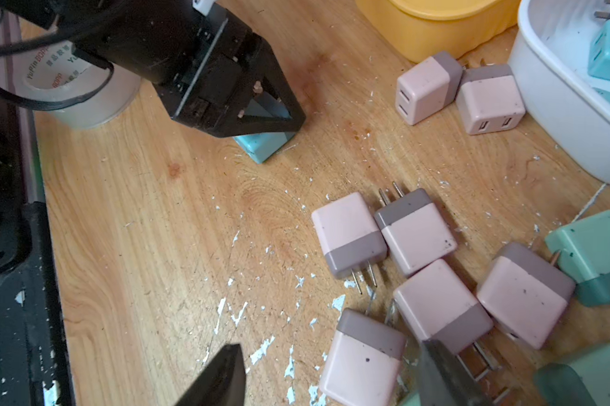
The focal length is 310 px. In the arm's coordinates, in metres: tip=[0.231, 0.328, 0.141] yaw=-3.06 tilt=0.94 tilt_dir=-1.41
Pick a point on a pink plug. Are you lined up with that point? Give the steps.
Pink plug: pixel (361, 377)
Where the gripper would land, going straight down: (350, 355)
Error right in the image ≈ 0.005 m
Error up in the image ≈ -0.009 m
Image right, in the arm's axes = (cos(yaw), sin(yaw)) = (cos(-3.06), sin(-3.06)) = (-0.997, -0.082)
Image up, in the arm's axes = (-sin(yaw), cos(yaw)) = (0.082, -0.997)
Move = error right × image right + error up × image up = 0.005 × (-0.997, -0.082) + (-0.009) × (0.082, -0.997) = (-0.006, 0.009) m
New position = tip + move = (0.231, 0.328) + (-0.006, 0.009) = (0.225, 0.337) m
Distance to move = √((-0.006)² + 0.009²) = 0.011 m
Lined up (within 0.02 m)? 0.011 < 0.02, so yes
